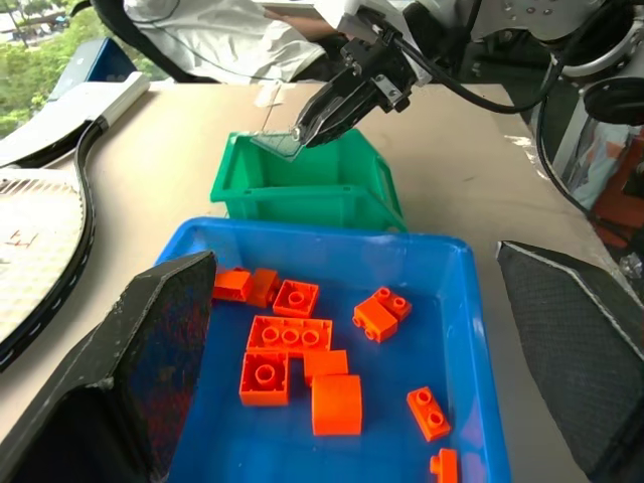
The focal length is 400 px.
The surface at (342, 465) is more remote from the camera than the surface at (564, 382) by 0.161 metres.
The camera sees the surface at (360, 201) at a depth of 0.319 metres.
The surface at (7, 170) has a depth from the camera of 0.466 metres.
The z-distance from the camera to the surface at (569, 276) is 0.073 metres.
The surface at (234, 74) sits 0.921 metres from the camera.
Measured point to point, the surface at (564, 382) and the surface at (569, 276) are 0.020 metres apart.
The distance from the camera to the surface at (498, 156) comes out to 0.479 metres.
A string stretched from the surface at (7, 170) to the surface at (342, 465) would measure 0.501 metres.
